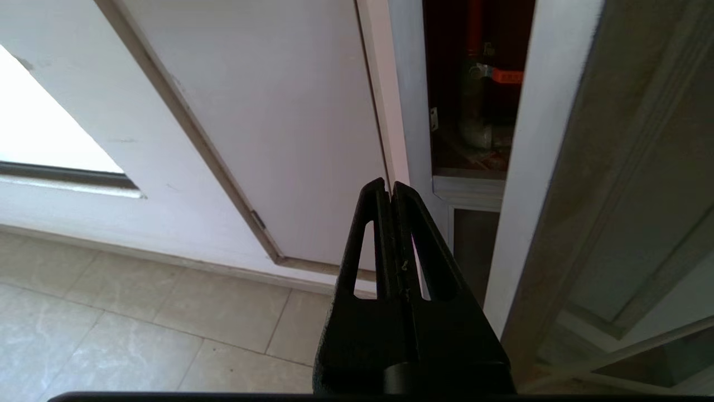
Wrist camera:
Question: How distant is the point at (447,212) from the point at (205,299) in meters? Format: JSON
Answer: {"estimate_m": 1.40}

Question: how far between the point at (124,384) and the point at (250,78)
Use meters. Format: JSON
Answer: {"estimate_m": 1.40}

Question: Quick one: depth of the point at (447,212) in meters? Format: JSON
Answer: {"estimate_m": 0.65}

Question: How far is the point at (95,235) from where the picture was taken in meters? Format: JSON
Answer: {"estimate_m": 1.88}

